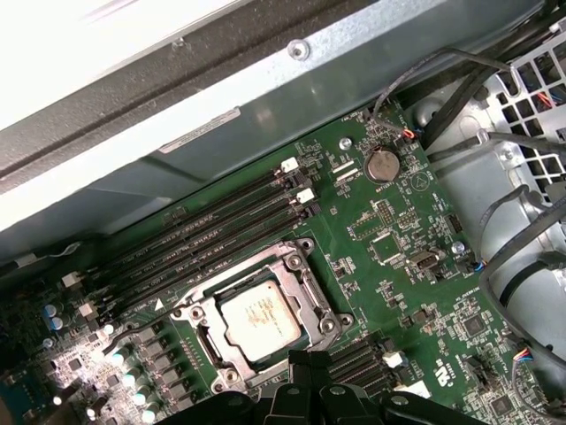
Quick one: depth of the cpu cover at [202, 311]? Tell me briefly. Answer: Estimated at 220 mm.
Quick one: depth of the spot at pixel [457, 385]? Tell me briefly. Answer: Estimated at 231 mm.
Quick one: depth of the spot at pixel [435, 29]? Tell me briefly. Answer: Estimated at 145 mm.
Quick one: depth of the spot at pixel [454, 286]? Tell me briefly. Answer: Estimated at 230 mm.
Quick one: depth of the spot at pixel [330, 121]? Tell me briefly. Answer: Estimated at 224 mm.
Quick one: depth of the spot at pixel [480, 347]? Tell me briefly. Answer: Estimated at 231 mm.
Which has the larger depth value, the spot at pixel [358, 160] or the spot at pixel [257, 117]? Tell me briefly. Answer: The more distant is the spot at pixel [358, 160].
